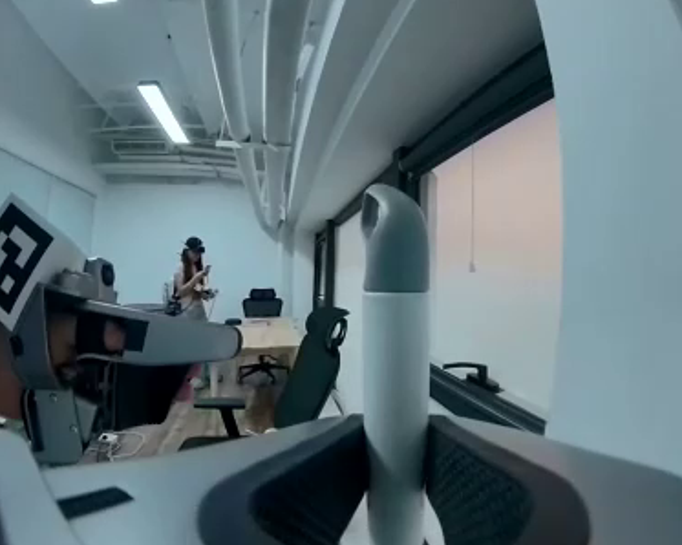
**Question:** Can you tell how far the spot at column 335, row 97 is from the camera (centimeters)? A rough figure will do. Just the number.
**Answer:** 113

**Question:** How far does the camera sit from the spot at column 291, row 172 (centimeters)? A rough figure will do. Just the number.
**Answer:** 226

**Question:** Could you tell me how far apart the spot at column 335, row 97 and the spot at column 582, row 163 really are (centimeters)? A rough figure will do. Just the number.
**Answer:** 123

